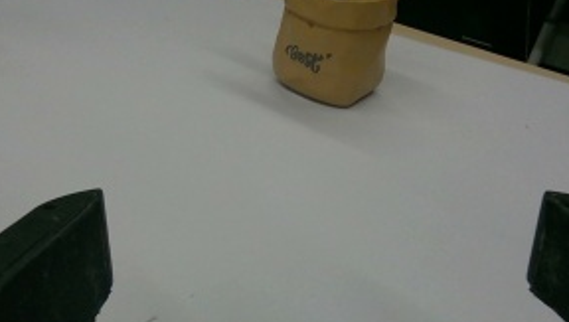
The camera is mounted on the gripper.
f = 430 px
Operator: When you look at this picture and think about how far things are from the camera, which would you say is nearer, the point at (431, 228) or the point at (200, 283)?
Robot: The point at (200, 283).
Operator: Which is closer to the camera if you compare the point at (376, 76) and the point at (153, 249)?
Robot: The point at (153, 249).
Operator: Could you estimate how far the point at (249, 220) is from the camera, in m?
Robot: 0.216 m.
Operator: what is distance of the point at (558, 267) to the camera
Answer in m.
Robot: 0.083 m.
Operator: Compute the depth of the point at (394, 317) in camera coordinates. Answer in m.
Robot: 0.175 m.
